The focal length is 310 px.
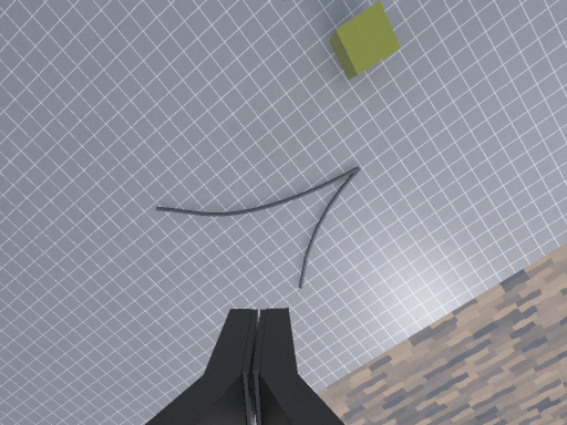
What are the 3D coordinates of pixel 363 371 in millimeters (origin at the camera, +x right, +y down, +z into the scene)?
(306, 605, 1178)

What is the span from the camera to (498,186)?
279mm

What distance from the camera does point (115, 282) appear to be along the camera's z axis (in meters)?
0.308

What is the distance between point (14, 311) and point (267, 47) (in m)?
0.359

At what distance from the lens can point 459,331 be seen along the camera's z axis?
1.125m

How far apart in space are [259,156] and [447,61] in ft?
0.562

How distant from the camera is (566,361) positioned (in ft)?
3.812

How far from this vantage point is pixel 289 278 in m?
0.306

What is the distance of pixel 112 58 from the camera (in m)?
0.250

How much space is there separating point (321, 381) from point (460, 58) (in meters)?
0.340

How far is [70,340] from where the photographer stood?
328 mm

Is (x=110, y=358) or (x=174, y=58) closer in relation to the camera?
(x=174, y=58)

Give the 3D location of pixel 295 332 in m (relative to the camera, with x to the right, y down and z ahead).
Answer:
(0.012, 0.126, 0.324)

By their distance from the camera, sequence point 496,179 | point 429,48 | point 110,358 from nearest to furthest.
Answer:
1. point 429,48
2. point 496,179
3. point 110,358

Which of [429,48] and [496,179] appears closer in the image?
[429,48]

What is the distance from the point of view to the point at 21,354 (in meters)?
0.334

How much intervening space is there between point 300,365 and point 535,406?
4.764 ft
